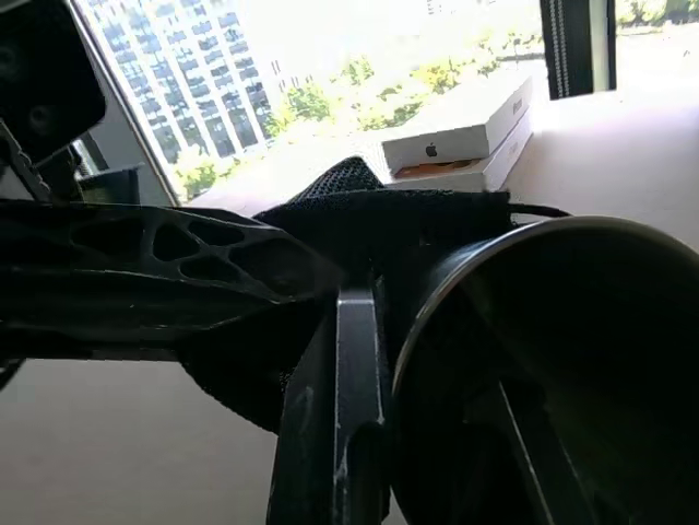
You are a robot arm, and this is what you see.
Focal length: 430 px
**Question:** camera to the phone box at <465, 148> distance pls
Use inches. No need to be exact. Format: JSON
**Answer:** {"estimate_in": 15}

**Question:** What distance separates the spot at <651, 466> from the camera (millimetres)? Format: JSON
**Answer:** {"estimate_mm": 98}

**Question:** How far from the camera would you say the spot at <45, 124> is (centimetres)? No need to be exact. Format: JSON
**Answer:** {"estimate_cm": 12}

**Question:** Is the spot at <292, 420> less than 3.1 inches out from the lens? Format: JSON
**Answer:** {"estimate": true}

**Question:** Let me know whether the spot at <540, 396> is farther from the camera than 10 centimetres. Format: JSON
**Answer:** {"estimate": false}

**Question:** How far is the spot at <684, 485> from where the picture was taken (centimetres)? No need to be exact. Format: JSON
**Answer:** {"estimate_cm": 9}

